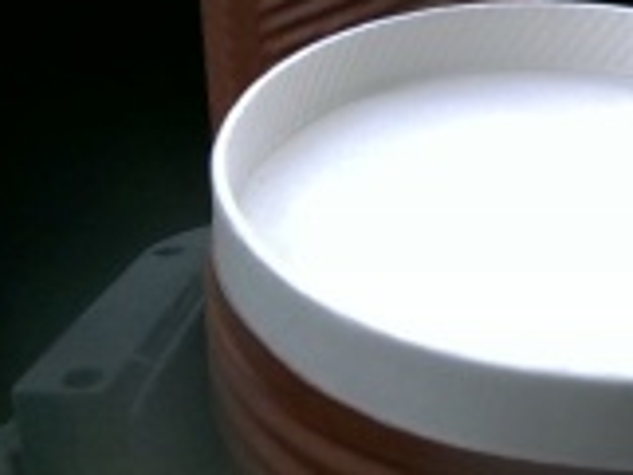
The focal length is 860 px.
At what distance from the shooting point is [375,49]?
0.095 m

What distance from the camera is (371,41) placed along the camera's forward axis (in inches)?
3.74

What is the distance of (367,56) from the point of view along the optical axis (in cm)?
9.5

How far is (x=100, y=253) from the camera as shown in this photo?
1.464 m

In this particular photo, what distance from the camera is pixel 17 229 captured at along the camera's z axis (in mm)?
1391

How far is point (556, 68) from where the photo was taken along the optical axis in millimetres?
102

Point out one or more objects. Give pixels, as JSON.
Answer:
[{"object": "held cup", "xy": [575, 402]}]
